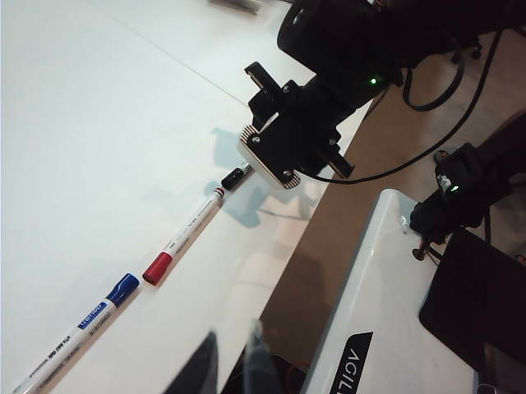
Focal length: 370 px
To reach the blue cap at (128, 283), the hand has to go left.
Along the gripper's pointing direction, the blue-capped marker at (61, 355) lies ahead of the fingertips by 14.2 cm.
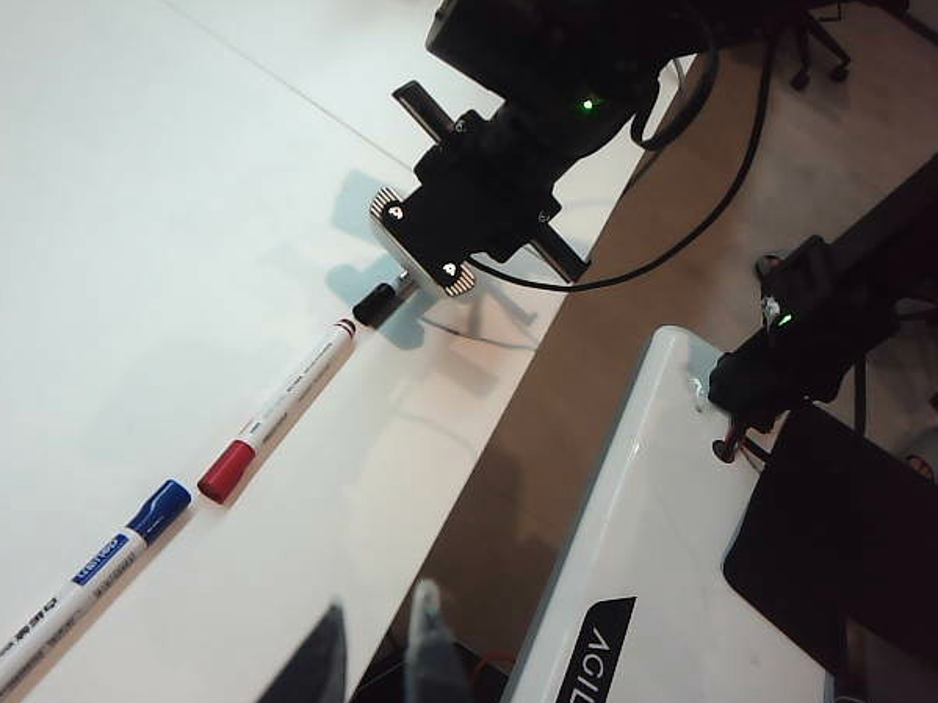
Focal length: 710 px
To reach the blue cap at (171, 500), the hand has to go left.
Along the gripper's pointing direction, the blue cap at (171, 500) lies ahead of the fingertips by 21.3 cm.
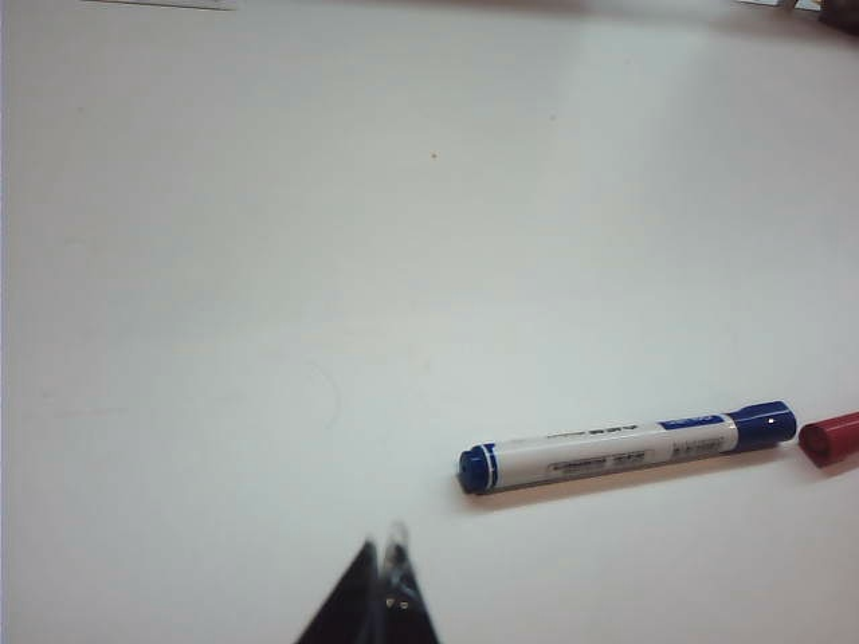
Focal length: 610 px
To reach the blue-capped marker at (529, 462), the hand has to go right.
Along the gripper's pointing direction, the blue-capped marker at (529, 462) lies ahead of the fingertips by 9.6 cm.
